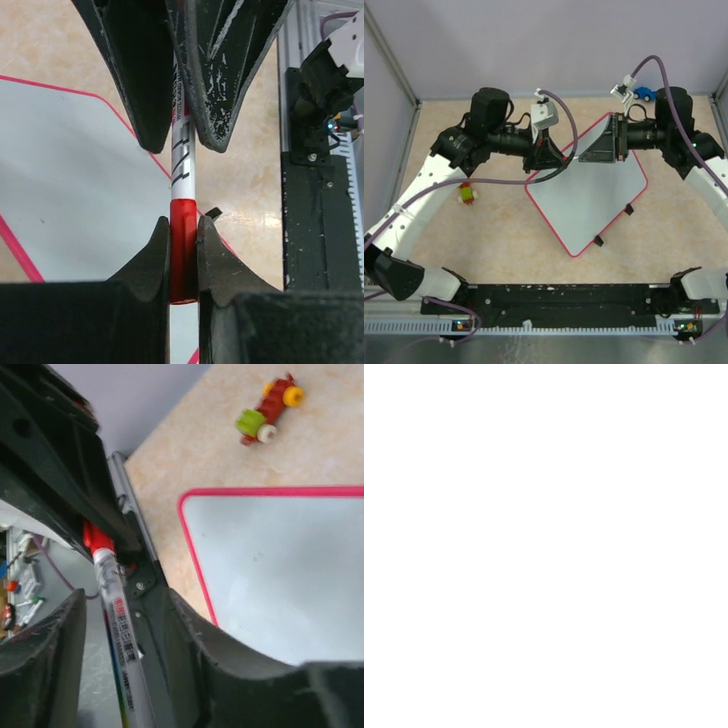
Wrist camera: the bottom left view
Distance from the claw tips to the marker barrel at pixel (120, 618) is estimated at 0.02 m.
